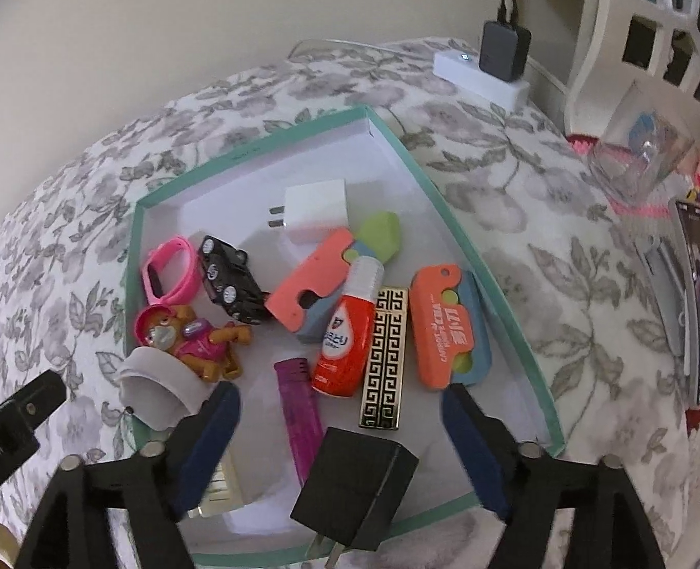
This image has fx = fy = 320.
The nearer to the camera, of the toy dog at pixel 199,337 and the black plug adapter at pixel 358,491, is the black plug adapter.
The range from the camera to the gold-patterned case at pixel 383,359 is 16.8 cm.
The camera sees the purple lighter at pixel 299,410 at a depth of 16.7 cm.
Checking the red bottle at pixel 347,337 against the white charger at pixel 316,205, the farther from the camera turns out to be the white charger.
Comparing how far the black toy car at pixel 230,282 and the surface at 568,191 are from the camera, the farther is the surface at 568,191.
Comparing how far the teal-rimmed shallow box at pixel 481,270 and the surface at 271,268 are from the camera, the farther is the surface at 271,268.
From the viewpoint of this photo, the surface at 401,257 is 21.3 cm away.
